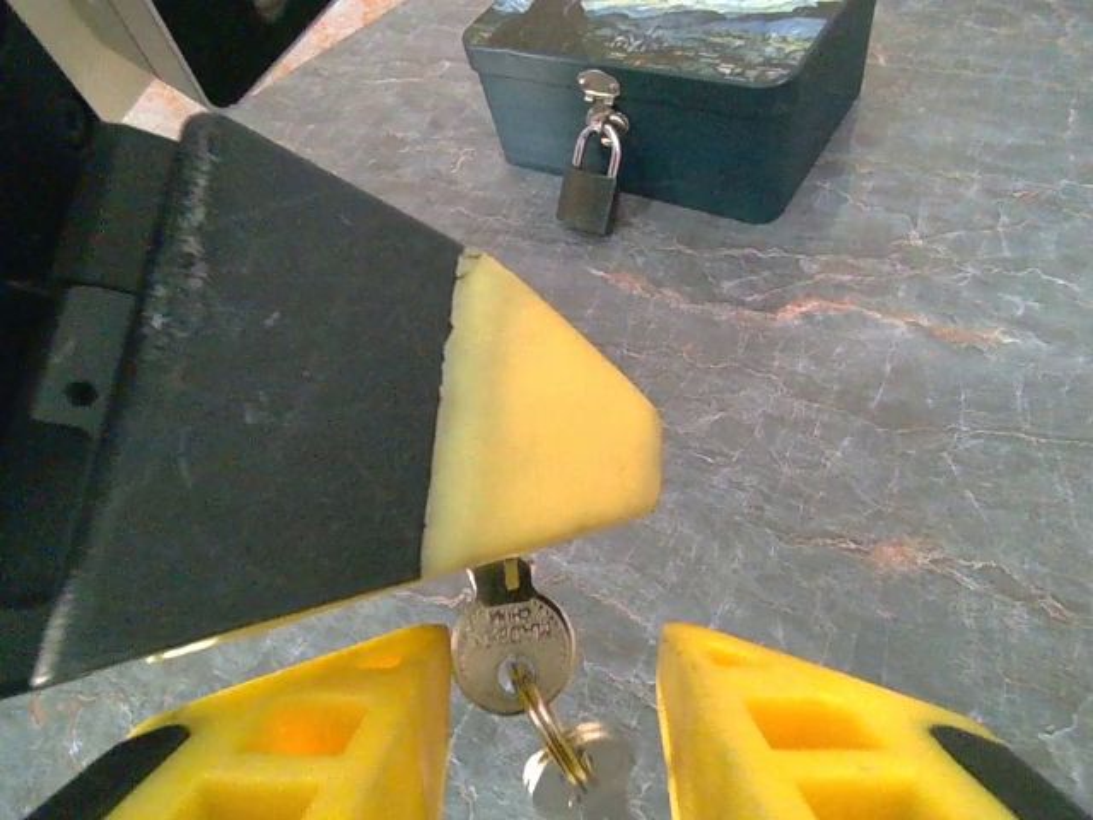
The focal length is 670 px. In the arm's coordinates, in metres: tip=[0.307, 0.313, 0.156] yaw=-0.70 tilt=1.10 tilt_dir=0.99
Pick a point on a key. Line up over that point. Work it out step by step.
Key: at (508, 641)
Where the gripper would land: (556, 655)
Error right in the image ≈ -0.006 m
Error up in the image ≈ 0.002 m
Image right, in the arm's axes = (cos(yaw), sin(yaw)) = (cos(-0.70), sin(-0.70)) = (0.765, -0.644)
Image up, in the arm's axes = (-sin(yaw), cos(yaw)) = (0.644, 0.765)
Move = error right × image right + error up × image up = -0.006 × (0.765, -0.644) + 0.002 × (0.644, 0.765) = (-0.003, 0.005) m
Target = tip + move = (0.307, 0.313) + (-0.003, 0.005) = (0.304, 0.318) m
Length of the move = √((-0.003)² + 0.005²) = 0.006 m
Lined up before moving (within 0.02 m)? 0.006 < 0.02, so yes
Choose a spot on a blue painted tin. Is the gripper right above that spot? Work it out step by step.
Blue painted tin: at (752, 137)
Where the gripper would land: (556, 655)
Error right in the image ≈ 0.067 m
Error up in the image ≈ 0.232 m
Image right, in the arm's axes = (cos(yaw), sin(yaw)) = (cos(-0.70), sin(-0.70)) = (0.765, -0.644)
Image up, in the arm's axes = (-sin(yaw), cos(yaw)) = (0.644, 0.765)
Move = error right × image right + error up × image up = 0.067 × (0.765, -0.644) + 0.232 × (0.644, 0.765) = (0.201, 0.134) m
Target = tip + move = (0.307, 0.313) + (0.201, 0.134) = (0.508, 0.447) m
Length of the move = √(0.201² + 0.134²) = 0.242 m
Lined up (within 0.02 m)? 0.242 ≥ 0.02, so no
